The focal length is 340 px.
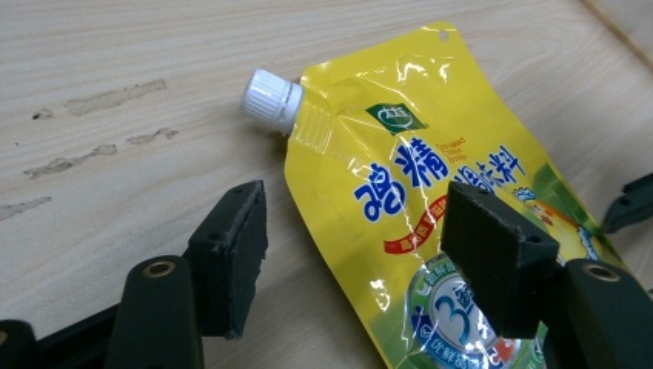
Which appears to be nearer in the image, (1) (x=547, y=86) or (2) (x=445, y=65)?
(2) (x=445, y=65)

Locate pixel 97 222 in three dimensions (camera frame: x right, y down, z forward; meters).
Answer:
(-0.082, 0.013, 0.119)

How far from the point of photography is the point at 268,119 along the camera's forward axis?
0.14 metres

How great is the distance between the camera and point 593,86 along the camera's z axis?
27.7cm

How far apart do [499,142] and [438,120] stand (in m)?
0.04

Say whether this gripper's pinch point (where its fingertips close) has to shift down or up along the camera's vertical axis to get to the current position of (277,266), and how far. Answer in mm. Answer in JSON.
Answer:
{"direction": "down", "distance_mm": 25}

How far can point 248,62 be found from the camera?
0.572 ft

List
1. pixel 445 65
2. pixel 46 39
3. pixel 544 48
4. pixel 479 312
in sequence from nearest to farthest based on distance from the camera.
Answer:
pixel 479 312 → pixel 46 39 → pixel 445 65 → pixel 544 48

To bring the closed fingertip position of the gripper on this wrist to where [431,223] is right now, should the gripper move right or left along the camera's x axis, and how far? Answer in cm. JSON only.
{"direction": "right", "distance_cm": 3.2}

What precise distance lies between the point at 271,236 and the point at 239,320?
6.3 cm

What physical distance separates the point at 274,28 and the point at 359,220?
129 mm

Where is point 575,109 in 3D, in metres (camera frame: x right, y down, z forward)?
(0.188, -0.057, 0.251)

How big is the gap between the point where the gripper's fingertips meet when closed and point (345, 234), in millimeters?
18

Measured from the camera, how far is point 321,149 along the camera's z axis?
0.14 metres

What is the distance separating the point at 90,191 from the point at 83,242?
0.02 metres

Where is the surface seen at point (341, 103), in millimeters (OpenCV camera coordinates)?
(7, -37, 153)

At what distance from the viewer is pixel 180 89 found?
0.15 metres

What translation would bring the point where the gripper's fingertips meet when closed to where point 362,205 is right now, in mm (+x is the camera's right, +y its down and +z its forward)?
(5, 1, 20)

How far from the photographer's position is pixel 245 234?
0.08m

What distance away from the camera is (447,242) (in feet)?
0.32

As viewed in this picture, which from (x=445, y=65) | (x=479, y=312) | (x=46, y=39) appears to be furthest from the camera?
(x=445, y=65)

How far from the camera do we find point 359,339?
0.418 ft

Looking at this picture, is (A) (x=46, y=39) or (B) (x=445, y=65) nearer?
(A) (x=46, y=39)

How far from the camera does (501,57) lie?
253mm

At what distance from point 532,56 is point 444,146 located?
0.579 ft

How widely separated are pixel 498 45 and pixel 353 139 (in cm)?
19.2

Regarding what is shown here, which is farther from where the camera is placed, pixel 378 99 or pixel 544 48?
pixel 544 48
